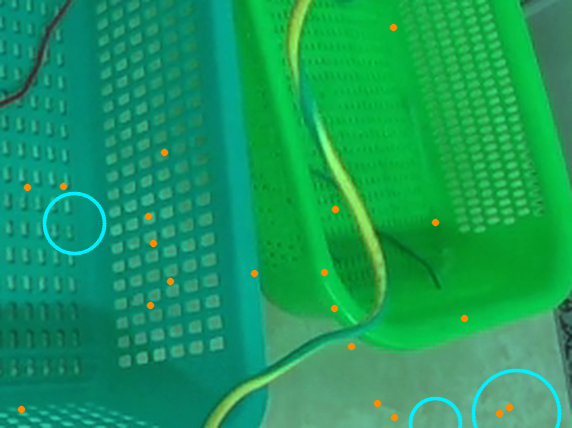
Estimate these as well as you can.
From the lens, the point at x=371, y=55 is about 26.1 inches away.
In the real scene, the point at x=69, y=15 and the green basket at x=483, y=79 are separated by 12.6 inches, point to point.
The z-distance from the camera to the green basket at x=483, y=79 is 25.5 inches.
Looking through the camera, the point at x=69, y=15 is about 19.4 inches away.
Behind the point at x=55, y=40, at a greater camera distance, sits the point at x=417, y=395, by 4.8 inches.
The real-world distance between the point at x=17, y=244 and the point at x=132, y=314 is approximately 2.9 inches.
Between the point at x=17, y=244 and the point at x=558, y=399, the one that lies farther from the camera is the point at x=558, y=399.
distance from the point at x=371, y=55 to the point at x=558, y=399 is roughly 13.2 inches
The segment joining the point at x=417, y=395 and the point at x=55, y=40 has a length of 13.9 inches.
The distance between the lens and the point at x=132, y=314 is 17.2 inches.
